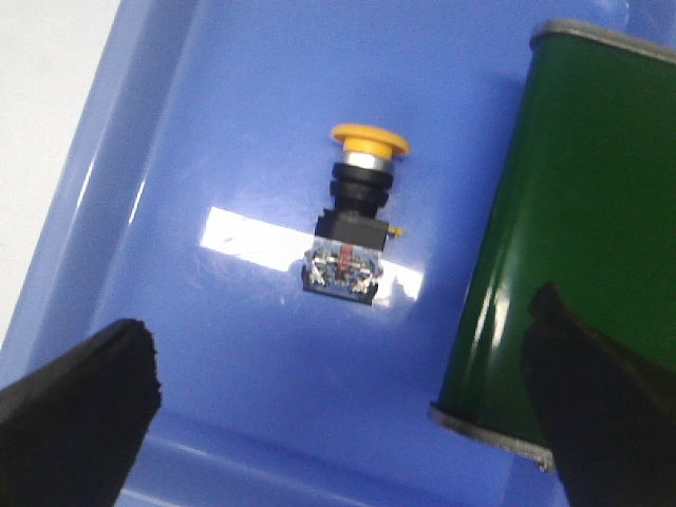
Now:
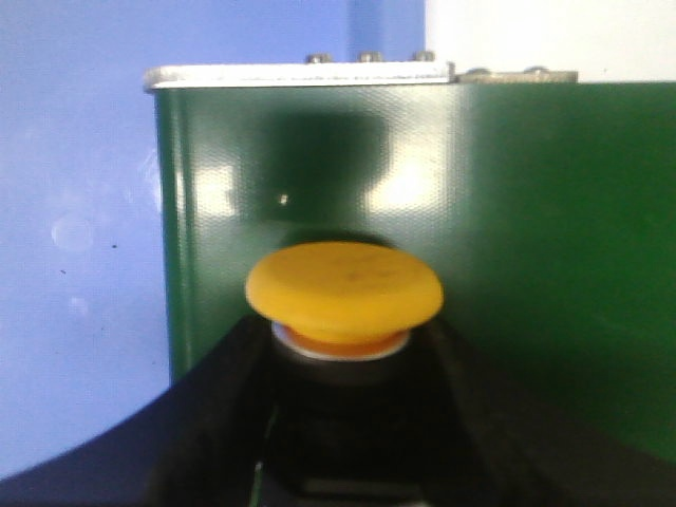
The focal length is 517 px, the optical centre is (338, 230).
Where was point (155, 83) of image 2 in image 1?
[552, 31]
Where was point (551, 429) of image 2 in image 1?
on the gripper
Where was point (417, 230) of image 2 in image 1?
out of view
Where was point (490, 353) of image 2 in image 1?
out of view
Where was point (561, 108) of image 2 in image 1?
out of view
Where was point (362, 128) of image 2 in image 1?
out of view
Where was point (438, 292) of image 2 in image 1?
out of view
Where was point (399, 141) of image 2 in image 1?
out of view
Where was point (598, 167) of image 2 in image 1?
out of view
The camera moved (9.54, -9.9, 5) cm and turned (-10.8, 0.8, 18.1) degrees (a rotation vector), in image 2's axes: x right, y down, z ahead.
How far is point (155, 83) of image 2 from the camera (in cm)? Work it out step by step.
Same point in image 1: (552, 31)
Lens distortion: small
With the camera's turn undone = (552, 31) rotated by (10.8, -0.8, -18.1) degrees = (471, -153)
Disparity in x = 471 − 155 = 316 px
Pixels from centre = 471 − 338 = 133 px
Depth = (focal length × move right − pixels from centre × move ahead) / disparity = (517 × 9.54 − 133 × 5) / 316 = (4932.18 − 665) / 316 = 4267.18 / 316 = 13.5 cm
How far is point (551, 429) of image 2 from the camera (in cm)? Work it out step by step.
Same point in image 1: it moves with the camera, so can't triangulate
Depth by eye ≈ 7.5 cm
